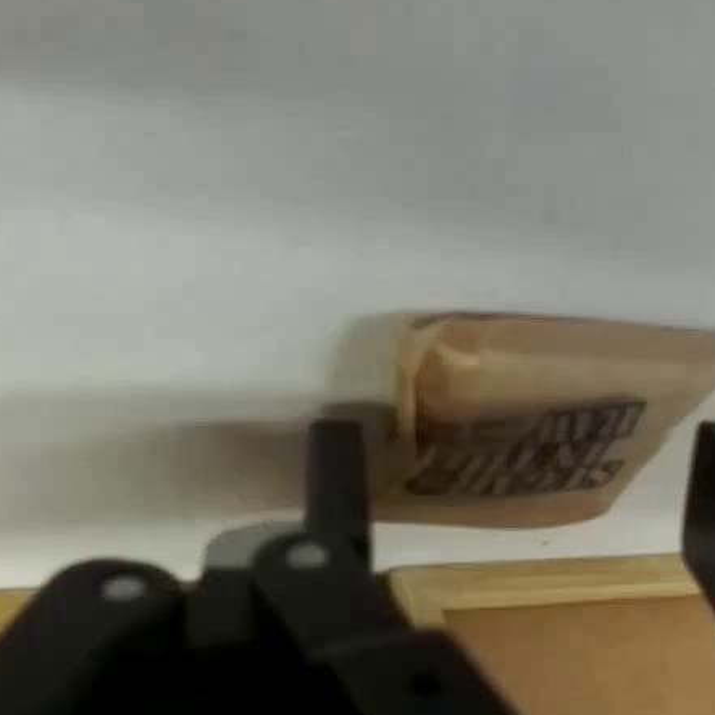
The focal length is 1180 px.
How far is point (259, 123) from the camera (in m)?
0.13
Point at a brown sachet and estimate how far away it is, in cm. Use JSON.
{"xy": [557, 380], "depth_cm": 16.4}
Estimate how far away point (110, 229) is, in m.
0.14
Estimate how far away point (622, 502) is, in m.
0.21
